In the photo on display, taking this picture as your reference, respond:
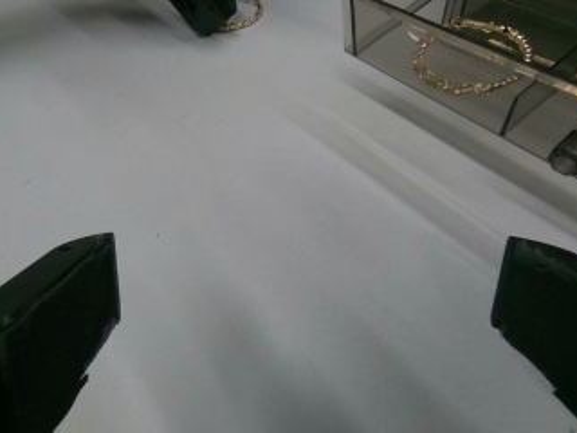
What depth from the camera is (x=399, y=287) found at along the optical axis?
5.70 inches

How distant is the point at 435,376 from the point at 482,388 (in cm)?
1.4

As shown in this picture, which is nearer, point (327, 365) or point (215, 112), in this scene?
point (327, 365)

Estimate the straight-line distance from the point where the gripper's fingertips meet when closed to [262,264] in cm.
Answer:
4.8

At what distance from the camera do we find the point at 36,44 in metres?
0.289

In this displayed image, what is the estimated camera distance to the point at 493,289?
0.141 m

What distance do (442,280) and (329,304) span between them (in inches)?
1.64

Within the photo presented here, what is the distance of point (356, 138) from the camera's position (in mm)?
190

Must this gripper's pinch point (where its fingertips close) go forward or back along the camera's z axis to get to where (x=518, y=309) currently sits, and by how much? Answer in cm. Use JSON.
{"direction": "back", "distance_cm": 2.8}

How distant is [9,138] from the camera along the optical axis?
226 mm

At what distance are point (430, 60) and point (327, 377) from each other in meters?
0.118

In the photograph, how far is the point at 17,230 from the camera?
183 millimetres

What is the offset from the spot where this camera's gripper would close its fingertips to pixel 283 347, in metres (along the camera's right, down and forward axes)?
(-0.004, 0.039, 0.025)

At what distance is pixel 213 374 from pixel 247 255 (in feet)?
0.156

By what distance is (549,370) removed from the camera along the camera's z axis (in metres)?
0.078

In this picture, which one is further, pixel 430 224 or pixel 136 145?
pixel 136 145

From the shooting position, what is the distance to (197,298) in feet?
0.499

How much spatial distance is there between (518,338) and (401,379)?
0.169ft

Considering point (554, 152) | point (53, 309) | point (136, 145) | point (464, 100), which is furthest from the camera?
point (136, 145)

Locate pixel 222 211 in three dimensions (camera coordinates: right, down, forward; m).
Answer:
(-0.030, -0.002, 0.175)

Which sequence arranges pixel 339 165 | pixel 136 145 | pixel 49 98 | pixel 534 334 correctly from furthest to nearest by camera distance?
pixel 49 98
pixel 136 145
pixel 339 165
pixel 534 334

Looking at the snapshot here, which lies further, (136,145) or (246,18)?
(246,18)

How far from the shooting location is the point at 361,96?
20.6 cm

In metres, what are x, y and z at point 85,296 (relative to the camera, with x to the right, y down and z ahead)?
(-0.036, 0.014, 0.068)

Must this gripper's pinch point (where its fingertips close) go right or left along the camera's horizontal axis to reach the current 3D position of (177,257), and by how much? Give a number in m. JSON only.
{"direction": "left", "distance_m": 0.049}

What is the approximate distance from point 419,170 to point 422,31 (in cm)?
5.8

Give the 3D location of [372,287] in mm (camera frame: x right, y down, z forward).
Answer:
(31, 26, 146)
